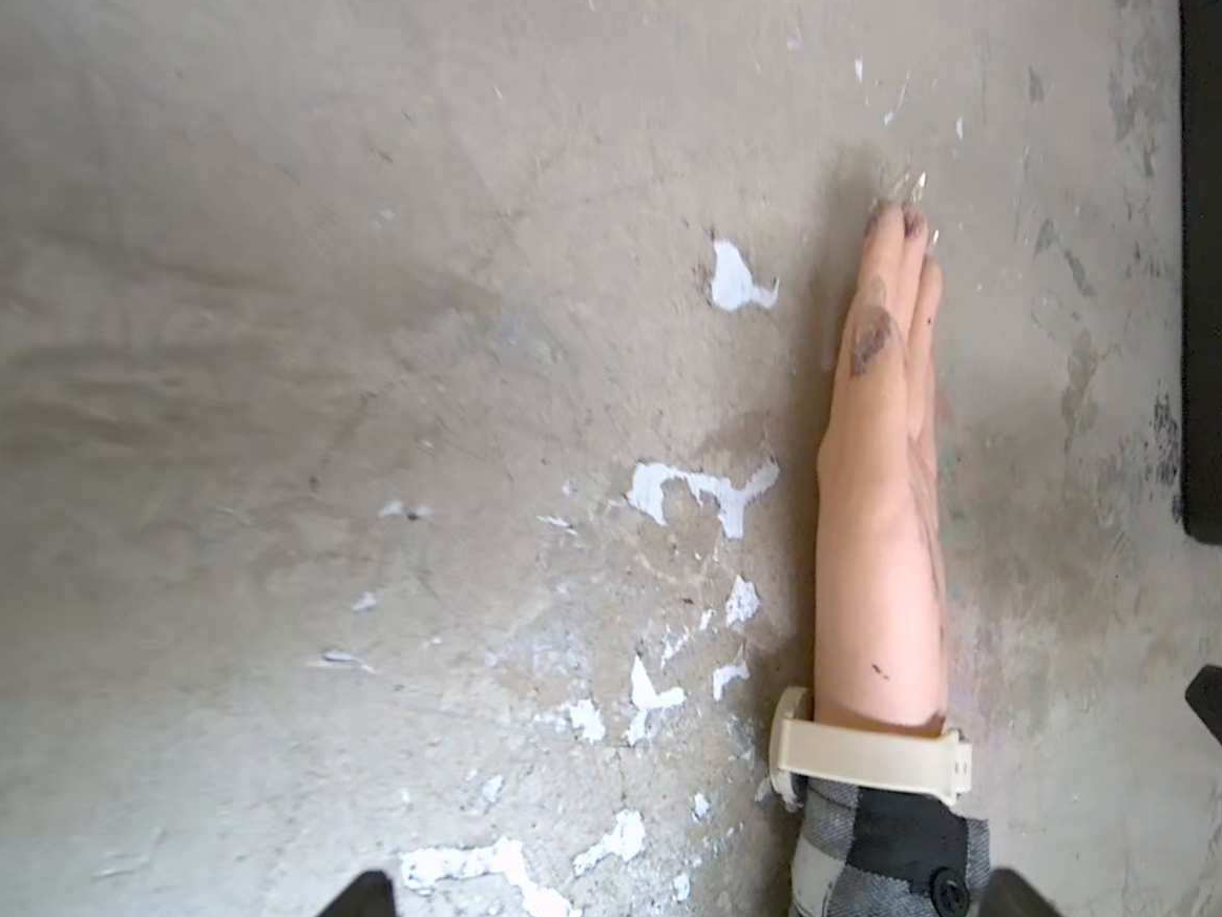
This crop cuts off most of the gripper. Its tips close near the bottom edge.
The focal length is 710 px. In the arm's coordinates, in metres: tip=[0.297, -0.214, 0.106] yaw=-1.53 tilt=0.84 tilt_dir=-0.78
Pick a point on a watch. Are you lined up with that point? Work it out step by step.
Watch: at (866, 757)
Where the gripper would land if lowered straight down: (442, 761)
Offset right in the picture ≈ 0.108 m
Offset up in the picture ≈ -0.008 m
Picture right, in the arm's axes = (cos(yaw), sin(yaw)) = (cos(-1.53), sin(-1.53)) = (0.041, -0.999)
Picture up, in the arm's axes = (-sin(yaw), cos(yaw)) = (0.999, 0.041)
Move = offset right * picture right + offset up * picture up = 0.108 * (0.041, -0.999) + (-0.008) * (0.999, 0.041) = (-0.004, -0.108) m
New position = tip + move = (0.297, -0.214) + (-0.004, -0.108) = (0.293, -0.322) m
Distance to move = sqrt((-0.004)^2 + (-0.108)^2) = 0.108 m
Lined up (within 0.02 m)? 0.108 >= 0.02, so no
